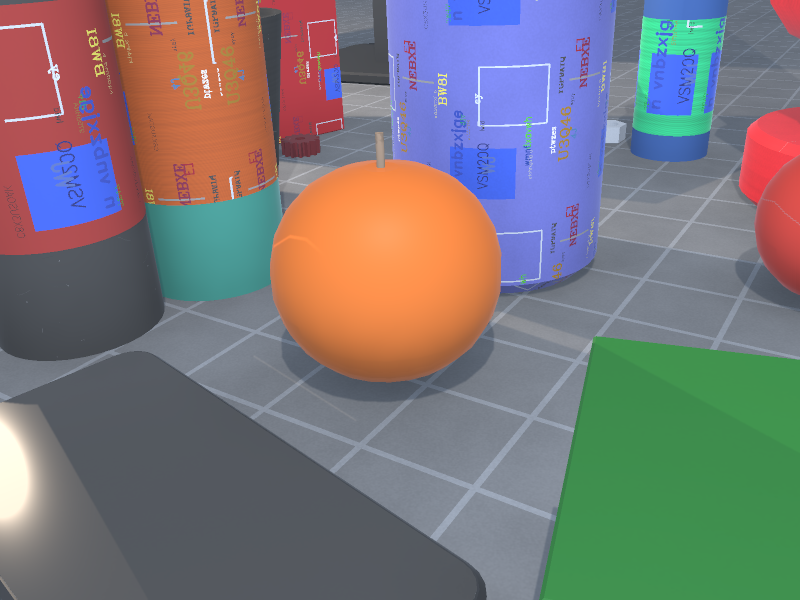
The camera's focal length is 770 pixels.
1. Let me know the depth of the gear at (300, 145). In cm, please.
48.1 centimeters
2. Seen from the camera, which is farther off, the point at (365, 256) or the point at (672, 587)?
The point at (365, 256)
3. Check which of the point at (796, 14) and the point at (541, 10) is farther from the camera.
The point at (796, 14)
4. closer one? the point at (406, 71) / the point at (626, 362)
The point at (626, 362)
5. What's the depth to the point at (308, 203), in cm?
22.1 centimeters
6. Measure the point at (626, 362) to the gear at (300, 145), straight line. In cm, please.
38.0 centimeters
